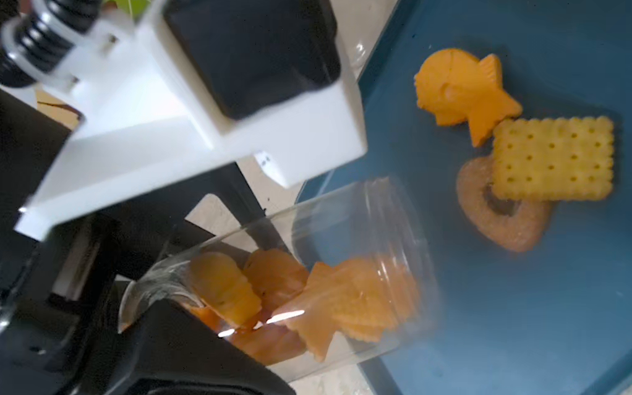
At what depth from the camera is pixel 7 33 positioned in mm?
105

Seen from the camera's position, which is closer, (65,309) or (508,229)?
(65,309)

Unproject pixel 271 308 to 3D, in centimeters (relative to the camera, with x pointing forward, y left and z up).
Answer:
(16.4, 1.7, -4.1)

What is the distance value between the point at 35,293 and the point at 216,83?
2.52 inches

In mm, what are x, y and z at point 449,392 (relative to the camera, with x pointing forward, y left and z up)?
(208, -73, -99)

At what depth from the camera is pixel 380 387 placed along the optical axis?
23.6cm

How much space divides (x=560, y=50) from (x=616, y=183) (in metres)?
0.066

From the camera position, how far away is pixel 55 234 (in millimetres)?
117

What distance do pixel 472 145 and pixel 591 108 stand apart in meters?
0.059

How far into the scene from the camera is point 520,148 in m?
0.177

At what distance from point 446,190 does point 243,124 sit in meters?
0.157

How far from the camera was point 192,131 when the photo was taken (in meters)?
0.107

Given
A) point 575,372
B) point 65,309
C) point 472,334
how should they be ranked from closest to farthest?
1. point 65,309
2. point 575,372
3. point 472,334

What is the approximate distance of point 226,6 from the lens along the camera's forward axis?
89 mm

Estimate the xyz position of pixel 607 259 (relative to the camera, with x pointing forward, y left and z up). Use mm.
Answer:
(161, -124, -24)

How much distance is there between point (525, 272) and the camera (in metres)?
0.188

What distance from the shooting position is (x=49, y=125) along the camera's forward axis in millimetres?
142

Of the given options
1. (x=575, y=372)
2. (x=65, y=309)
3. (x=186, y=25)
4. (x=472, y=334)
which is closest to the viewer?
(x=186, y=25)

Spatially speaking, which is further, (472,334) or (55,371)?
(472,334)

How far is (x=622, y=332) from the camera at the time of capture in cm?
15.2

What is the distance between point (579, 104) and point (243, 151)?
0.522 ft

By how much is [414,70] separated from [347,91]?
17.7 cm

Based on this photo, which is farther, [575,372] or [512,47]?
[512,47]
